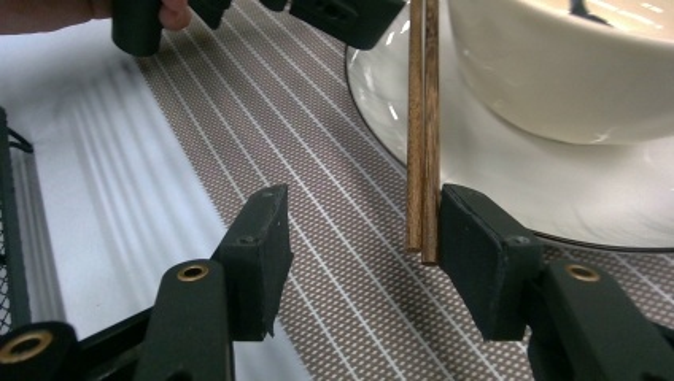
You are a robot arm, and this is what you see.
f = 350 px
The z-distance from the camera to the chopsticks at [423, 143] is 4 inches.
The z-distance from the camera to the spot at [531, 246] is 3 inches.
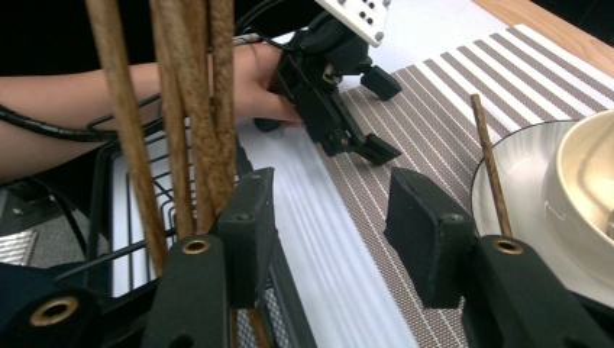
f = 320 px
The z-distance from the camera to the white plate at [523, 180] is 10 inches.
The z-distance from the camera to the chopsticks at [174, 109] is 4 inches.
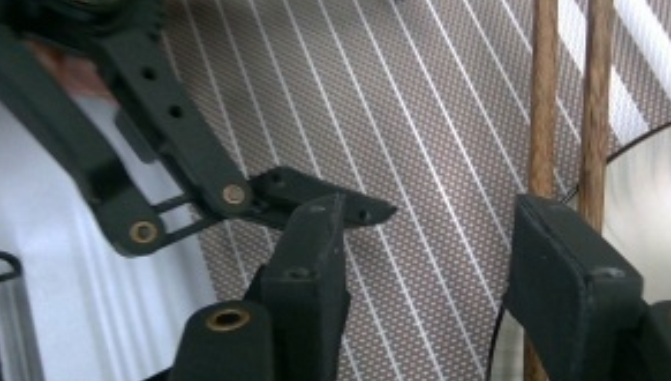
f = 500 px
The z-distance from the camera to the spot at [24, 86] is 4 inches.
The z-distance from the camera to the spot at [397, 81] is 7 inches.
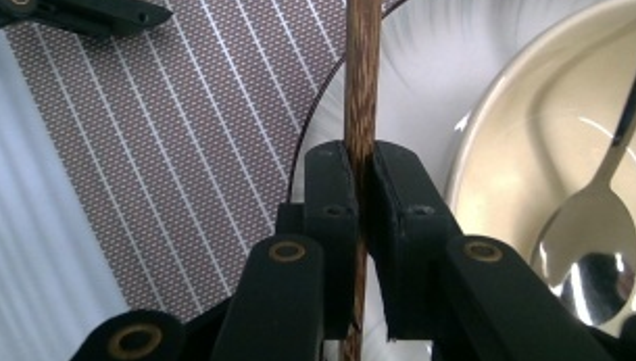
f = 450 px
The z-distance from the camera to the plate at [401, 38] is 6 inches.
The z-distance from the camera to the spot at [491, 61] is 7 inches.
